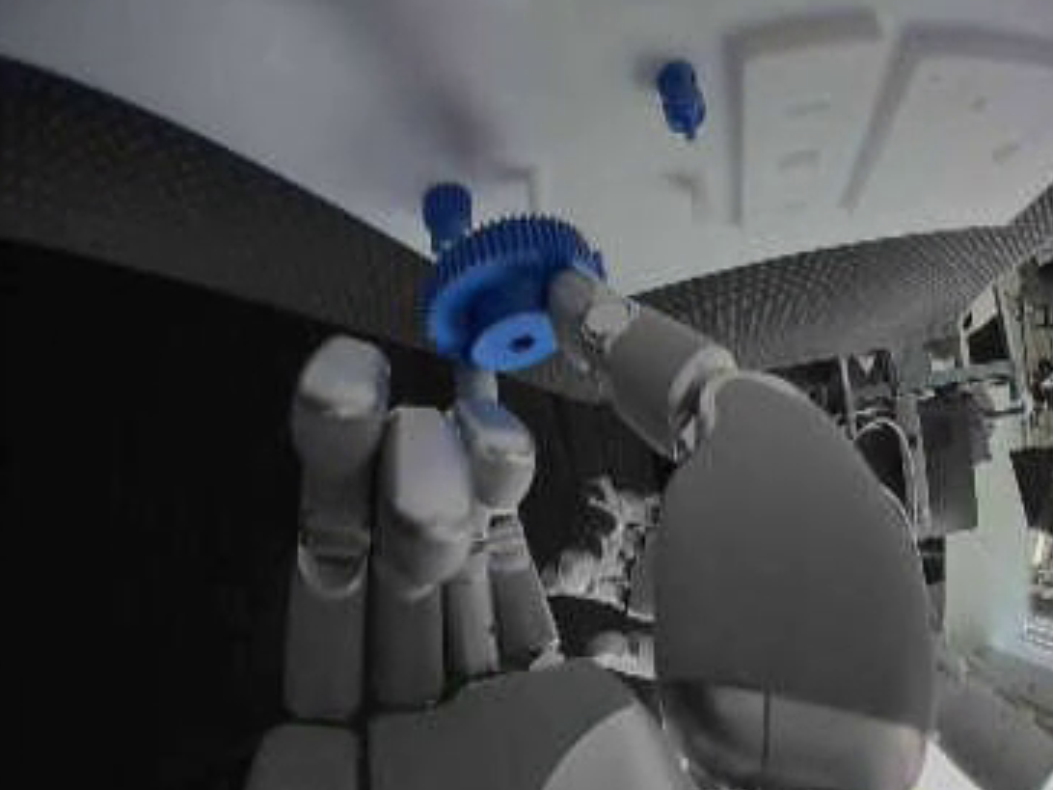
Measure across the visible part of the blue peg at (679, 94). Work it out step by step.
Real span ~ 2.3 cm
Edge pixels: (670, 62), (693, 140)
Apparent span = sqrt((693 - 670)**2 + (140 - 62)**2) = 81 px
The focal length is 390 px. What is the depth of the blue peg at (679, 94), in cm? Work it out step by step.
Distance = focal length * real span / apparent span = 390 * 2.3 / 81 = 11.1 cm
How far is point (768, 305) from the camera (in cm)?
33.5
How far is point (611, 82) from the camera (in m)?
0.11
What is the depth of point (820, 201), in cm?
16.6
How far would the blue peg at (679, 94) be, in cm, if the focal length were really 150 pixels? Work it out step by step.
Distance = focal length * real span / apparent span = 150 * 2.3 / 81 = 4.3 cm
